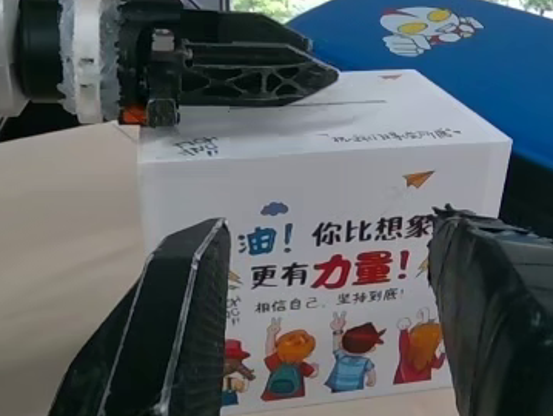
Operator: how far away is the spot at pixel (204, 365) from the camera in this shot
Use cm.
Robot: 7.5
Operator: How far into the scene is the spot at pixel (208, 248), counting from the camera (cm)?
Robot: 8.6
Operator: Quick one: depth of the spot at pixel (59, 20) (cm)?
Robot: 24.3
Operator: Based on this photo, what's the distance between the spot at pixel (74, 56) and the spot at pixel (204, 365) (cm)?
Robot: 19.0
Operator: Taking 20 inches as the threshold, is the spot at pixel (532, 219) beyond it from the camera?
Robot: no
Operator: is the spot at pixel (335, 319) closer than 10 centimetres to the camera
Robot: no
